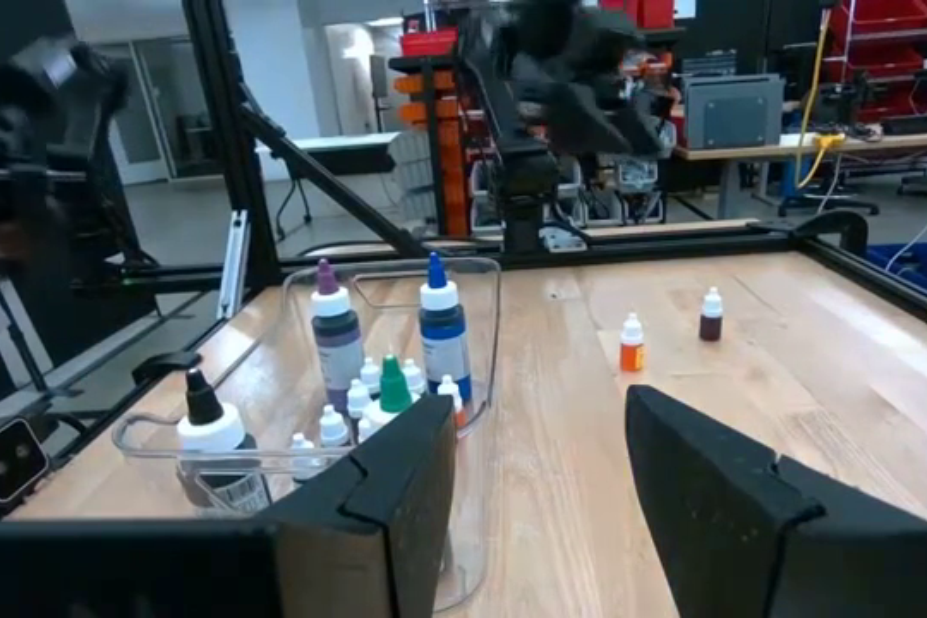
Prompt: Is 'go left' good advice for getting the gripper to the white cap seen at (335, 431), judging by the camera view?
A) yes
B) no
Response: A)

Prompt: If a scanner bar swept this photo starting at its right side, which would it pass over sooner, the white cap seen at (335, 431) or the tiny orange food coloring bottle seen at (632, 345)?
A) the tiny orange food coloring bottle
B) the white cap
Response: A)

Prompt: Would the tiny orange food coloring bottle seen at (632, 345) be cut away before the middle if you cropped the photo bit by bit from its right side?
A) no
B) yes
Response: B)

